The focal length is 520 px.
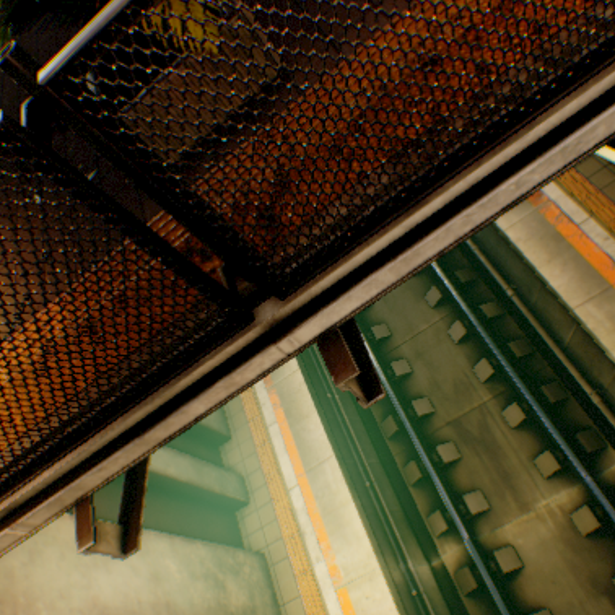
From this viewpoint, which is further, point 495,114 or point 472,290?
point 472,290

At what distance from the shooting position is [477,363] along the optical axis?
31.2 ft

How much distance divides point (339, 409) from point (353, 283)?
809cm

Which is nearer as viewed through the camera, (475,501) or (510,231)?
(475,501)

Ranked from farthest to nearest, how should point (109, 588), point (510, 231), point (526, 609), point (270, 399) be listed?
point (270, 399) → point (510, 231) → point (526, 609) → point (109, 588)

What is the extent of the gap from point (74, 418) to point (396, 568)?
7054 millimetres

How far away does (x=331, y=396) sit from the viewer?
10264mm

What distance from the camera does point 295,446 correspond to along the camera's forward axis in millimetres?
9336

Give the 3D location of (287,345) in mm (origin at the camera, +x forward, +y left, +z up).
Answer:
(2418, 93, -191)

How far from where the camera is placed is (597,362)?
8028mm

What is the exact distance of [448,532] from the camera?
329 inches

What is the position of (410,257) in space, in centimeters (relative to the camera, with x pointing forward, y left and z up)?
(228, -45, 20)

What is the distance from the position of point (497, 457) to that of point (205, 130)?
7593 mm

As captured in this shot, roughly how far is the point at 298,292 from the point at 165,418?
36.0 inches

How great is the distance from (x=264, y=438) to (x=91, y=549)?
6911 millimetres

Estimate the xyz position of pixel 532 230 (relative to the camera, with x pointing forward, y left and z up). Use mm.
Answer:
(9021, -3852, 1262)

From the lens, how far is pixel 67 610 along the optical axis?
196 inches

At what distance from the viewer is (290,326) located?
2527mm

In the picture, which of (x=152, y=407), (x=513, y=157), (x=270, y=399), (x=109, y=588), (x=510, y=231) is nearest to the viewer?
(x=513, y=157)

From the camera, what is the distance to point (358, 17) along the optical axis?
3.03m

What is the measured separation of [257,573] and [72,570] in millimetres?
3526

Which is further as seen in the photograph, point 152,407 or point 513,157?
point 152,407

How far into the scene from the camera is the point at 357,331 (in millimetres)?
3291
